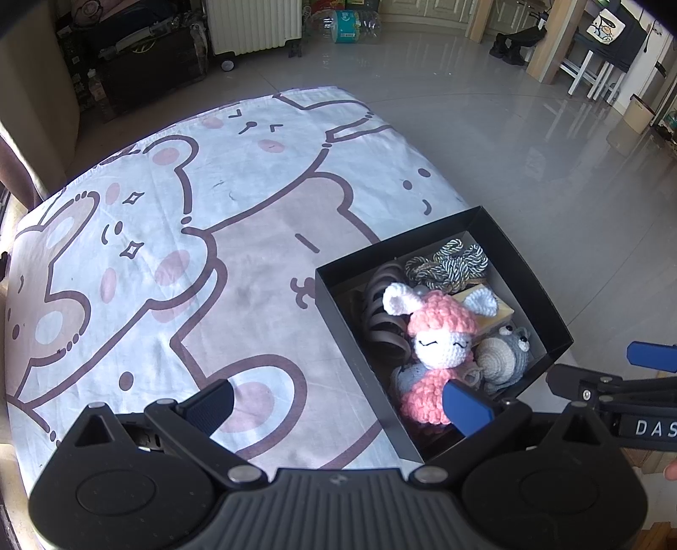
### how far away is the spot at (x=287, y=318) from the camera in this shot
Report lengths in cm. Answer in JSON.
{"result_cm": 30.2}

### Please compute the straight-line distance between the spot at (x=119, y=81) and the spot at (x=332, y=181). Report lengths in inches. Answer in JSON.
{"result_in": 37.0}

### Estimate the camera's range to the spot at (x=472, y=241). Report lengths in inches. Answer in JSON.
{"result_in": 12.8}

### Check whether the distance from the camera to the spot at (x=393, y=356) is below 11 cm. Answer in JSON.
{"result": false}

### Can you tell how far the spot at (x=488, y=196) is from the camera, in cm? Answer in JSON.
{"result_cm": 63.2}

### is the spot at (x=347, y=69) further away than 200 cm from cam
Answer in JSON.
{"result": false}

